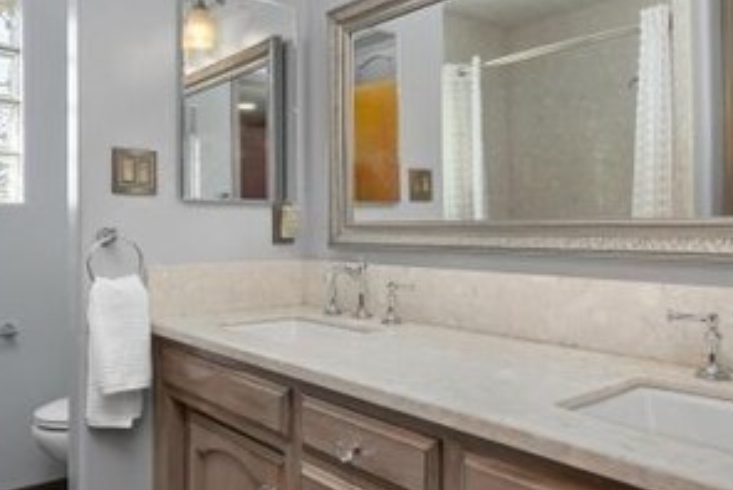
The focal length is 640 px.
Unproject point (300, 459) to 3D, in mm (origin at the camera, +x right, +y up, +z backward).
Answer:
(-141, -454, -1358)

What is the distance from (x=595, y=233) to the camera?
4.79ft

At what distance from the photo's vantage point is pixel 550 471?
896 mm

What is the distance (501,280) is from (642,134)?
501mm

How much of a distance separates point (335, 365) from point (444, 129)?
0.84m

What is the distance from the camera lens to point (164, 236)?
1930 millimetres

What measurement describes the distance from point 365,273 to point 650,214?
36.5 inches

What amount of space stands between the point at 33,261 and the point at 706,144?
2.40m

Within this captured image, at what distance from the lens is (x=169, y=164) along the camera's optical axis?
1.94 m

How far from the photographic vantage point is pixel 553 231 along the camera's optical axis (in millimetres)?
1546

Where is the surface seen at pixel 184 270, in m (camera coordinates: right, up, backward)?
(-0.57, -0.08, -1.97)

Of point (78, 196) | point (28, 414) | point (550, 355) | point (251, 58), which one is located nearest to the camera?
point (550, 355)

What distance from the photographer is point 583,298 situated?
1.48 metres

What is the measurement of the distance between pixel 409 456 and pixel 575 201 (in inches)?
29.7

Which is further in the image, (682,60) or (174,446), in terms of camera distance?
(174,446)

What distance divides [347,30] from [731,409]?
1.57 metres

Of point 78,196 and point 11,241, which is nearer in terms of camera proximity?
point 78,196

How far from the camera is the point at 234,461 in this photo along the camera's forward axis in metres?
1.59

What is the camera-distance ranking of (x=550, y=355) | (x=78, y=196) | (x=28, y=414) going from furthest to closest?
(x=28, y=414) > (x=78, y=196) > (x=550, y=355)

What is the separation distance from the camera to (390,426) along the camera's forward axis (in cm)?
114

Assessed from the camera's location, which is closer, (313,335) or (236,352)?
(236,352)

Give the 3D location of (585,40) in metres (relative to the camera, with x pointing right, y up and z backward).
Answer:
(0.51, 0.48, -1.47)

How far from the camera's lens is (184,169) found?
77.1 inches
